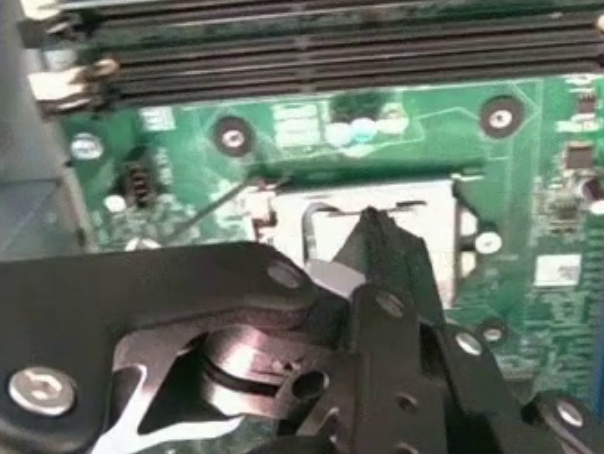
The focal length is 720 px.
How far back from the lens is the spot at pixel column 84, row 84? 0.193 m
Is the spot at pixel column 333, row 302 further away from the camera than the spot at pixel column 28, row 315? Yes
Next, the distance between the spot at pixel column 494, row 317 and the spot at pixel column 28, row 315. 0.182 m
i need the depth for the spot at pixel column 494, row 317 0.236 m
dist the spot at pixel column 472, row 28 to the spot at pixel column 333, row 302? 0.095 m
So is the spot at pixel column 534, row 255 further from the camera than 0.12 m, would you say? Yes
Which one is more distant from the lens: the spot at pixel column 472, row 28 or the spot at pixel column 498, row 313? The spot at pixel column 498, row 313
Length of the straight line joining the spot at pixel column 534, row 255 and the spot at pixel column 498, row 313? 0.024 m
